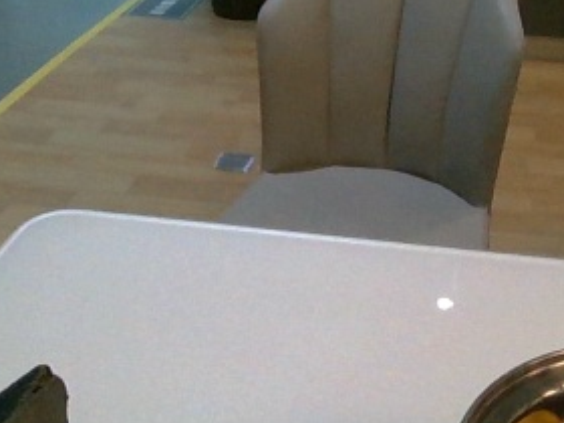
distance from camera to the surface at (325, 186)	5 ft
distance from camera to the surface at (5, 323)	2 ft
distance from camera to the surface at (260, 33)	5 ft
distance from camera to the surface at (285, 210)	5 ft
